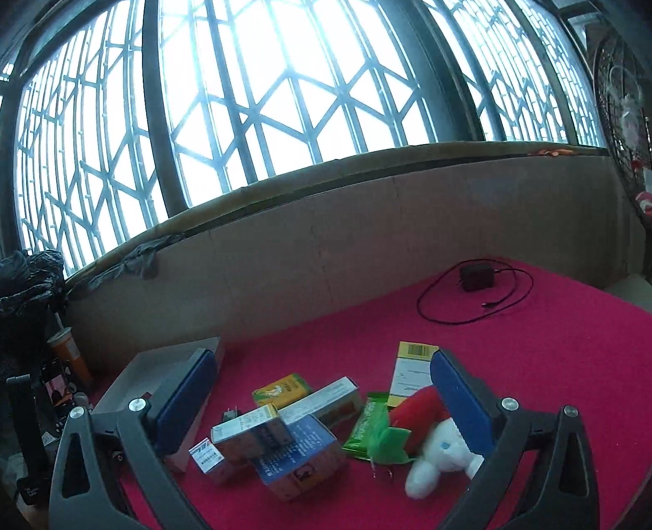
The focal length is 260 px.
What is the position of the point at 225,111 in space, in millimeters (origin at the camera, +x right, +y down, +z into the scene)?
(-292, -456, 609)

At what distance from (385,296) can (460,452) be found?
42.1 centimetres

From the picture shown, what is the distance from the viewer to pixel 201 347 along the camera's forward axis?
1.572 ft

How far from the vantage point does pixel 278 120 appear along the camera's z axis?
0.65m

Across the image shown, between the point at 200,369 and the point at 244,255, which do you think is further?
the point at 244,255

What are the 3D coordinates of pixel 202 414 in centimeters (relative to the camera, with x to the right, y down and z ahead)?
(-19.3, 23.0, 31.3)

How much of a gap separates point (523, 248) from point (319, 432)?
30.40 inches

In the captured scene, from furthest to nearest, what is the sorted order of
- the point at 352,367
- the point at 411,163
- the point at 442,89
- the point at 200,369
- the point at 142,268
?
1. the point at 442,89
2. the point at 411,163
3. the point at 142,268
4. the point at 352,367
5. the point at 200,369

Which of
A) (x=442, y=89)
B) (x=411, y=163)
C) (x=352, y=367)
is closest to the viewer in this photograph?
(x=352, y=367)

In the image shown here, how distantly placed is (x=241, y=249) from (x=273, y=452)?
386 millimetres

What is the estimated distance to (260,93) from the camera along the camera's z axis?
61.9 cm

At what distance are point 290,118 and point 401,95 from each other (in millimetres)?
383

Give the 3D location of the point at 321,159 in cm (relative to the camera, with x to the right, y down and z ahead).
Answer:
(-1.3, -30.6, 69.3)

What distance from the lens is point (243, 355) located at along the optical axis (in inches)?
18.56

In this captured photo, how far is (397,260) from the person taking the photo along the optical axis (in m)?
0.55

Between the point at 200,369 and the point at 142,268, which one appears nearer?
the point at 200,369

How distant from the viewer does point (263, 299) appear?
519 millimetres

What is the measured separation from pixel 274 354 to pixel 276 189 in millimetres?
333

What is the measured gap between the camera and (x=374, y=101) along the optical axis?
682mm

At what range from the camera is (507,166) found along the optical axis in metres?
0.55

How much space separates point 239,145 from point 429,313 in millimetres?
603

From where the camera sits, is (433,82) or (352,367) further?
(433,82)

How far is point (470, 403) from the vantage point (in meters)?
0.07
